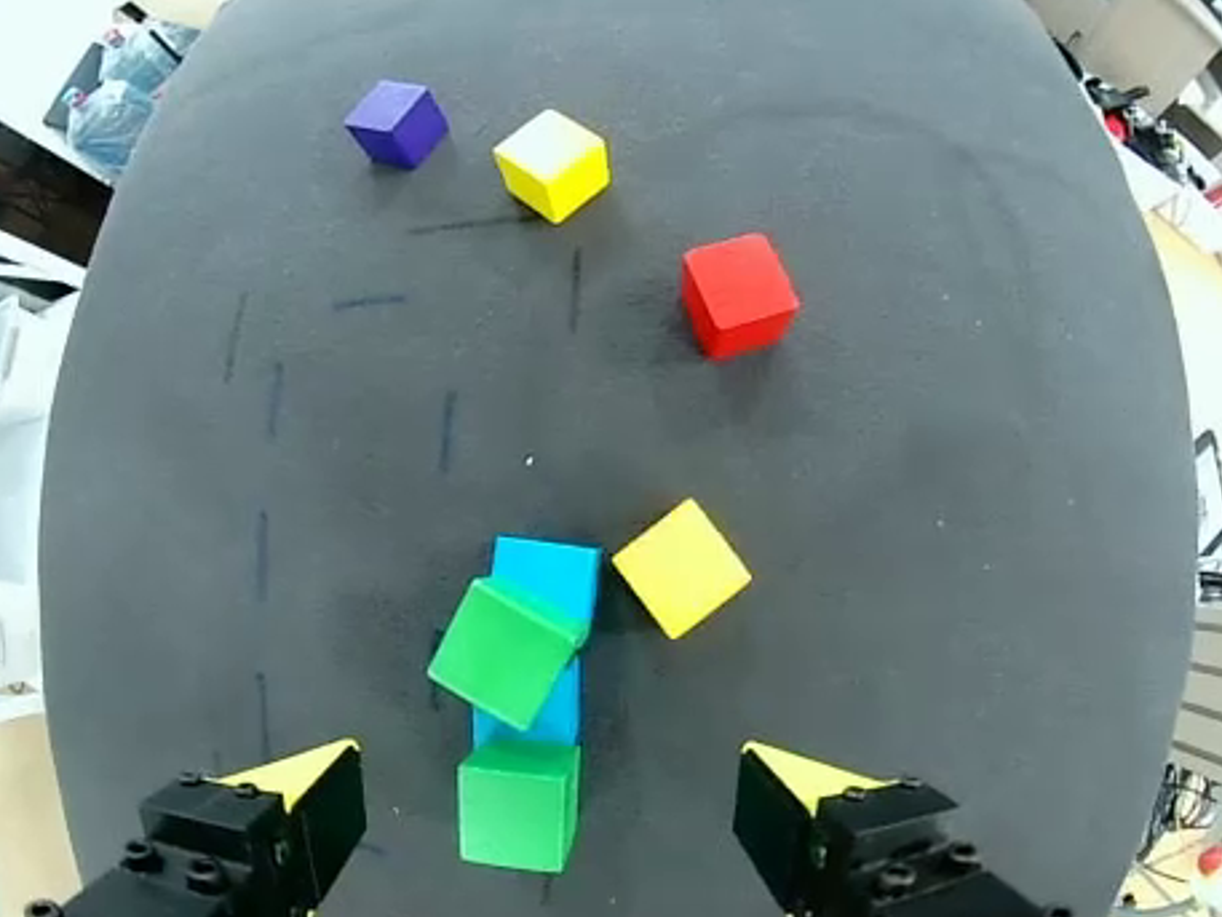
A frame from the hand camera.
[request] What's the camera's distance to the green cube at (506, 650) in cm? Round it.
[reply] 14
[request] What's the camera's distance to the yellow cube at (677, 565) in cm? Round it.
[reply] 16
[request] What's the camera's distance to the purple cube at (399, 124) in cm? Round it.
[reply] 18
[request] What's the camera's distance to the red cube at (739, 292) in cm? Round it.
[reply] 16
